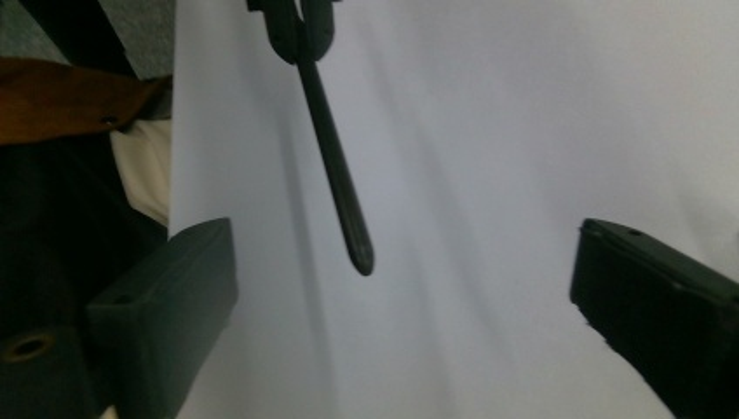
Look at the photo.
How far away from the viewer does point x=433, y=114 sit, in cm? 22.7 centimeters
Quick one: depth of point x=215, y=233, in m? 0.082 meters
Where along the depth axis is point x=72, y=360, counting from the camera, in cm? 5.1 centimeters
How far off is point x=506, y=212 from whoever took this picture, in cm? 20.8 centimeters
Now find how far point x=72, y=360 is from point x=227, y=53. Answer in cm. 23.0 centimeters
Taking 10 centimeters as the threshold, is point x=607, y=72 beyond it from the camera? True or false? True
